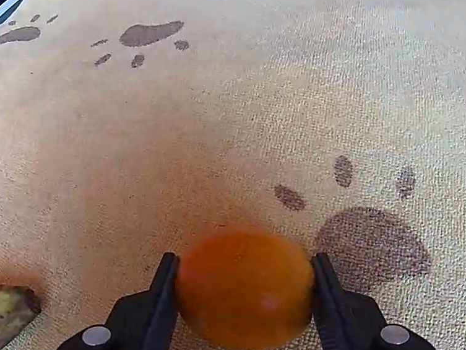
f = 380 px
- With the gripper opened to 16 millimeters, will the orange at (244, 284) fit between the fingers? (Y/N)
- N
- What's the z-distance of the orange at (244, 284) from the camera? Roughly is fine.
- 98 millimeters
